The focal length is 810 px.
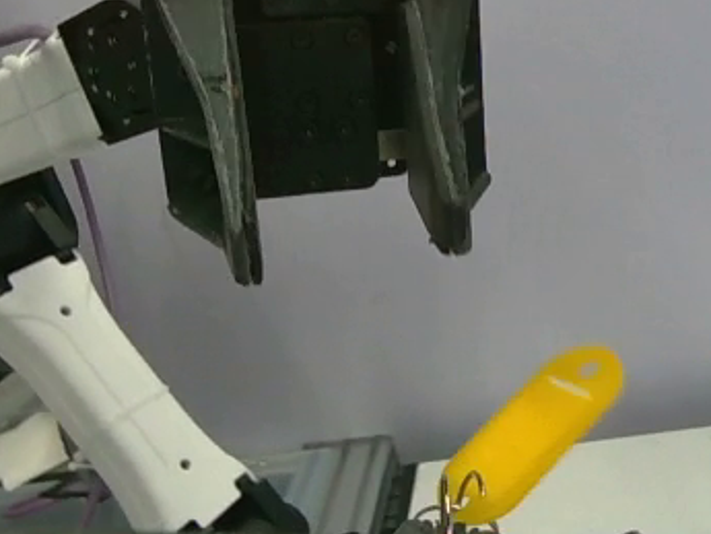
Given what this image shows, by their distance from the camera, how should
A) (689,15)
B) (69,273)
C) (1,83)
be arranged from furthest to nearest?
1. (689,15)
2. (69,273)
3. (1,83)

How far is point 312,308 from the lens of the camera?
30.75 inches

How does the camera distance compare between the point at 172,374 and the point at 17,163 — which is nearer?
the point at 17,163

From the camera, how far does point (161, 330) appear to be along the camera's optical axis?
0.825 m

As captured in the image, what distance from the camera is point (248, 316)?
2.618 feet

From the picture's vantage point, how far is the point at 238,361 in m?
0.821

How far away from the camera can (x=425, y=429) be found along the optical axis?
81.0 centimetres

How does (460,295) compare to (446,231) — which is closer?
(446,231)

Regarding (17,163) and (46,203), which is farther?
(46,203)

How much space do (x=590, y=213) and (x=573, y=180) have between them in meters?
0.034

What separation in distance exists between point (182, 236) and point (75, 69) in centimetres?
39.5

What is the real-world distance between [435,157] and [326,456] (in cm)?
66.7

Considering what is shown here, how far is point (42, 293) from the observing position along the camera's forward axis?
516mm

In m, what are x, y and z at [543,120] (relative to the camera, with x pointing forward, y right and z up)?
(0.664, 0.158, 0.123)

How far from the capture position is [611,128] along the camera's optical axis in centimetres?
65.4

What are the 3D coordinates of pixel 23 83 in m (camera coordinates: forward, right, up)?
(0.427, -0.167, 0.094)

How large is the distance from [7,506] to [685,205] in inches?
27.93

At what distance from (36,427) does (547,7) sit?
2.413 feet

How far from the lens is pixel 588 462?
2.287ft

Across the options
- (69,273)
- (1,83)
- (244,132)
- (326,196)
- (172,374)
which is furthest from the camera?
(172,374)

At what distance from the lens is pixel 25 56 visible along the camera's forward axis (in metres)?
0.424

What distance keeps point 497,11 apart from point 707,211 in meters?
0.248

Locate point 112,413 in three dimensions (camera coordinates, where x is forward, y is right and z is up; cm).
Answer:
(50.7, -14.1, -8.5)
